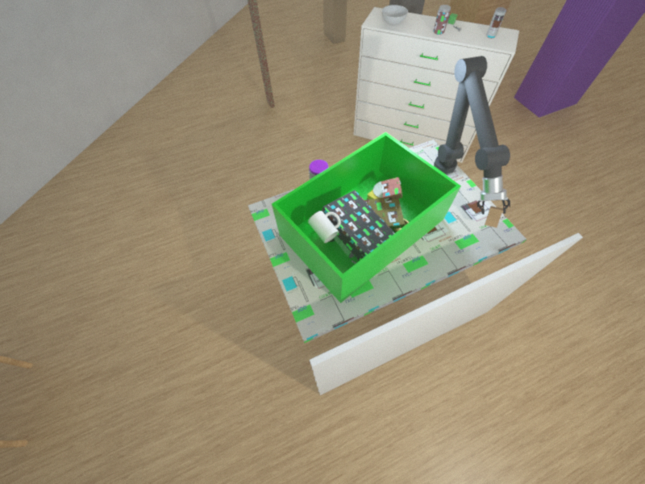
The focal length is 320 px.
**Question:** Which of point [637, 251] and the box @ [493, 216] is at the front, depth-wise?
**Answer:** the box @ [493, 216]

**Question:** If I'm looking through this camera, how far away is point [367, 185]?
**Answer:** 1.49 metres

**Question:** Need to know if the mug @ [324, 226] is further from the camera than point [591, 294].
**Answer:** no

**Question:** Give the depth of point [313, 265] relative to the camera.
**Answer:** 1.20 metres

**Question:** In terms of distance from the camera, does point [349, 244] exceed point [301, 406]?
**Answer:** no

